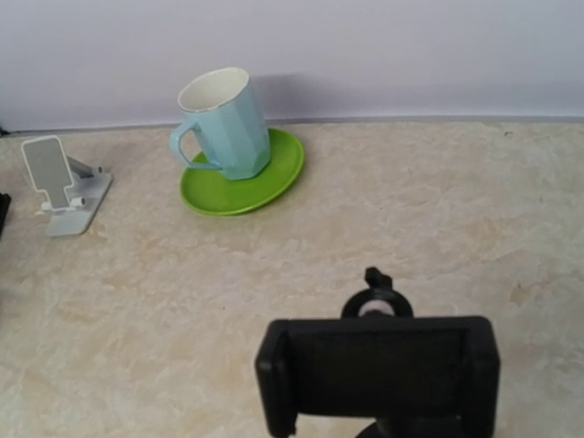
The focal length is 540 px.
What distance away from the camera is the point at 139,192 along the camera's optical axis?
0.672 meters

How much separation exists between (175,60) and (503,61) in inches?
16.72

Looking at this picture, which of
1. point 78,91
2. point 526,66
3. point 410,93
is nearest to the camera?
point 526,66

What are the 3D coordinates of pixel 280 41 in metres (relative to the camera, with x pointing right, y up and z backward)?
(-0.013, 0.217, -0.639)

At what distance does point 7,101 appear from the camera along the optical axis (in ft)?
2.984

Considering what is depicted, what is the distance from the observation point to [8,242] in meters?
0.675

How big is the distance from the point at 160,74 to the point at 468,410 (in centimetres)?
68.9

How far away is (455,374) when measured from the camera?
0.161m

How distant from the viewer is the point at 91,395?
46.2 centimetres

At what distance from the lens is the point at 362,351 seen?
16.5 centimetres

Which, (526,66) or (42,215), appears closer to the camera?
(526,66)

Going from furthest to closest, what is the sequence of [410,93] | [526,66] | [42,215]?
[42,215] > [410,93] > [526,66]

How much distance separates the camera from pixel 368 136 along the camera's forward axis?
62.5 cm

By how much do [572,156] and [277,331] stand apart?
0.464 metres

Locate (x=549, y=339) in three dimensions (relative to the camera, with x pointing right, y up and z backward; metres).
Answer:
(0.199, -0.093, -0.387)

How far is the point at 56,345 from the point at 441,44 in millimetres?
525

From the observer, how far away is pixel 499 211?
493 mm

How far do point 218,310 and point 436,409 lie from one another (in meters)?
0.352

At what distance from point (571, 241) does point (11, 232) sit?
683 millimetres

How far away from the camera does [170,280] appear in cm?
54.3

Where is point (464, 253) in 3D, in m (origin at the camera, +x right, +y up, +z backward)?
(0.154, -0.030, -0.469)

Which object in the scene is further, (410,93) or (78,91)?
(78,91)
